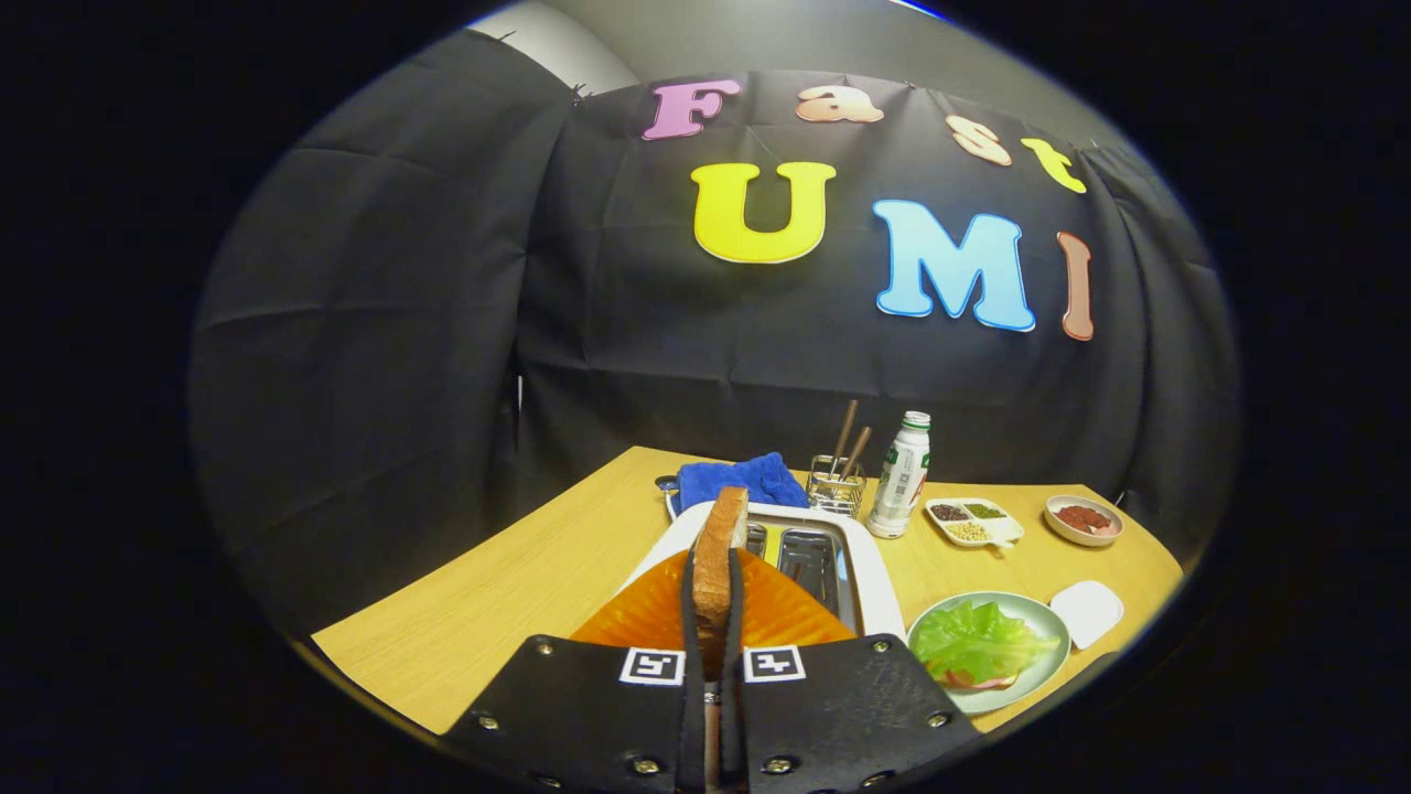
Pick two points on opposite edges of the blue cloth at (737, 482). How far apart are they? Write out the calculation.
Real size: about 16.3 cm
Edges: (678, 486), (795, 479)
Size in the image = sqrt((795 - 678)^2 + (486 - 479)^2) = 117 px
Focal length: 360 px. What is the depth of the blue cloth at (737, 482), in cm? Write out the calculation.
Distance from the camera = focal length * real size / size in the image = 360 * 16.3 / 117 = 50.2 cm
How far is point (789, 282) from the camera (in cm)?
67.2
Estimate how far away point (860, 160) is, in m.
0.585
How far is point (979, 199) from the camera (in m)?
0.515
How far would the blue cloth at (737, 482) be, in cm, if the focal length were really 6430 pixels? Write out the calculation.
Distance from the camera = focal length * real size / size in the image = 6430 * 16.3 / 117 = 895.8 cm
